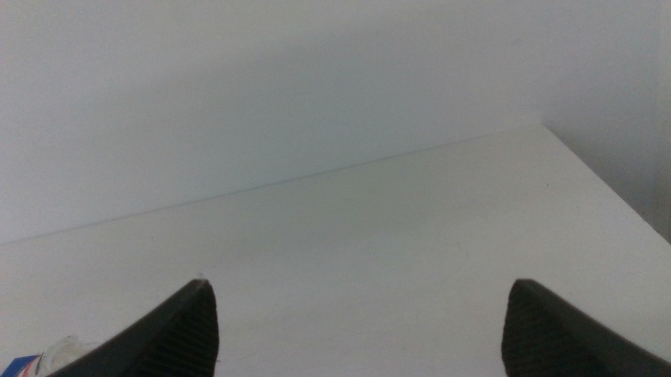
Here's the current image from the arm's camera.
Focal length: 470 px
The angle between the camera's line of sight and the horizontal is 25 deg.
